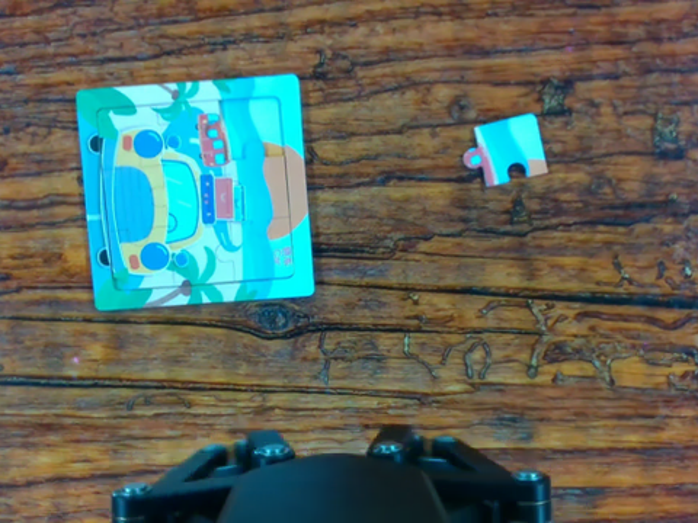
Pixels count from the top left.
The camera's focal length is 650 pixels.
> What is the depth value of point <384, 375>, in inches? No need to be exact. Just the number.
18
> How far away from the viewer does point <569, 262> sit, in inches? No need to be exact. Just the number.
17
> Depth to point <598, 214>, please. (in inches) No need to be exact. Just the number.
17
